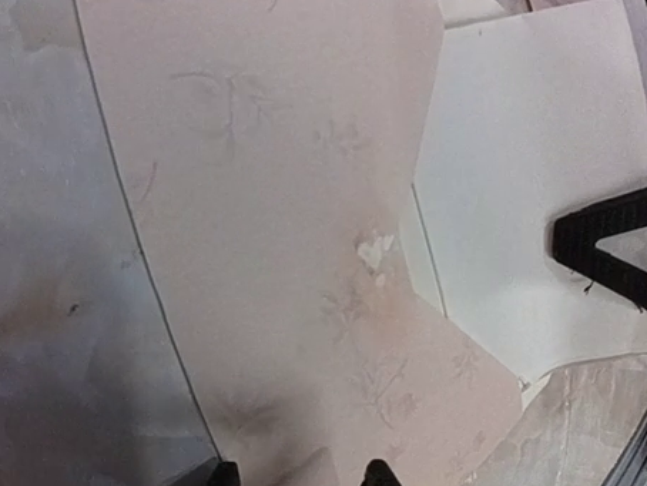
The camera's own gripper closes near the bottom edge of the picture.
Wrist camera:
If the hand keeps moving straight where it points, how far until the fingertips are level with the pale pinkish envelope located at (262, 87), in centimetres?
That'd be 4.6 cm.
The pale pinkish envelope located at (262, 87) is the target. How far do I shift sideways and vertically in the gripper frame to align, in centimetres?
Go 0.8 cm to the left and 6.8 cm up.
